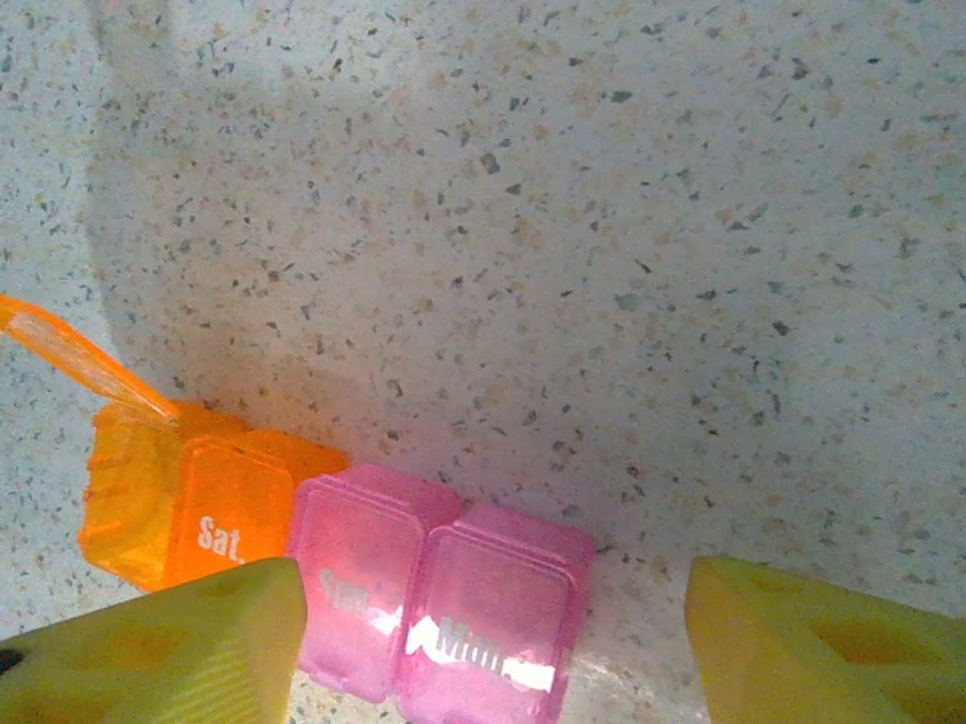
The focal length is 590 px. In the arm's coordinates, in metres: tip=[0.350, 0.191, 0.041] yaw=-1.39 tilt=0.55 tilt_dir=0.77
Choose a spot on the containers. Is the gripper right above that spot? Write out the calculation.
Containers: pixel (355, 560)
Where the gripper would land: (497, 583)
Error right in the picture: about -0.026 m
Error up in the picture: about 0.001 m
Picture right, in the arm's axes = (cos(yaw), sin(yaw)) = (cos(-1.39), sin(-1.39)) = (0.180, -0.984)
Picture up, in the arm's axes = (-sin(yaw), cos(yaw)) = (0.984, 0.180)
Move = error right * picture right + error up * picture up = -0.026 * (0.180, -0.984) + 0.001 * (0.984, 0.180) = (-0.004, 0.026) m
Target = tip + move = (0.350, 0.191) + (-0.004, 0.026) = (0.346, 0.217) m
Length of the move = sqrt((-0.004)^2 + 0.026^2) = 0.026 m
Lined up (within 0.02 m)? 0.026 >= 0.02, so no
